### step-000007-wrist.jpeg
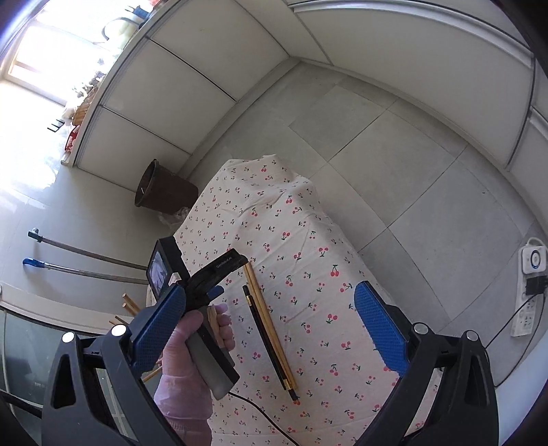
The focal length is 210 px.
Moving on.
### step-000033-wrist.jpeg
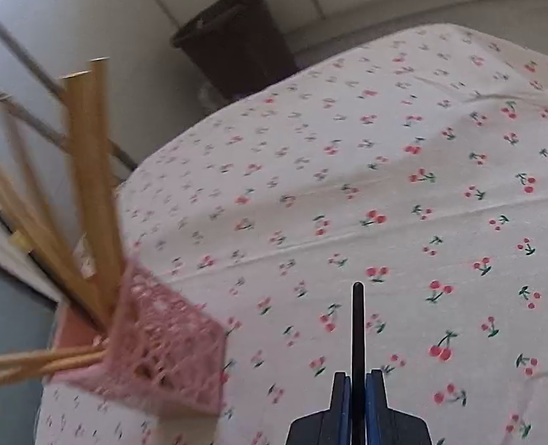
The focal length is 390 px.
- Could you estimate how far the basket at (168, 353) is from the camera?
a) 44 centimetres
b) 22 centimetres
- b
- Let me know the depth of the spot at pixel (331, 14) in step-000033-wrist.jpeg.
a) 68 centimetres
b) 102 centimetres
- b
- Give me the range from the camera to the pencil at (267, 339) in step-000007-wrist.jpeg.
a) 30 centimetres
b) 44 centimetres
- a
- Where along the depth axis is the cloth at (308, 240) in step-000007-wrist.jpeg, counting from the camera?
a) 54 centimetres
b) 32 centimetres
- b
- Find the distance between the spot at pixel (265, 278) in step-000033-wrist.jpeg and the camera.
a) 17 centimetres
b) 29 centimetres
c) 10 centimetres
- b
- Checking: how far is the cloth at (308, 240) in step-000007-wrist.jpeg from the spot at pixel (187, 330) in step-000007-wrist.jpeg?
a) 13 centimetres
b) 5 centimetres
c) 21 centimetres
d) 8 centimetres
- c
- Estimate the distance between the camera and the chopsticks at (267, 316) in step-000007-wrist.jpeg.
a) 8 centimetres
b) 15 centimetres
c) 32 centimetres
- c
